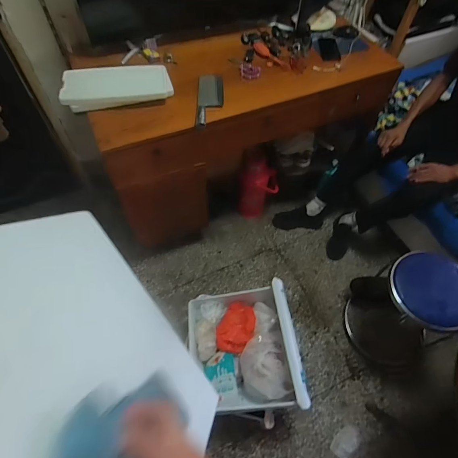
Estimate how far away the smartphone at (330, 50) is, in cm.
132.6
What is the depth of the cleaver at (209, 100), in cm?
110.9
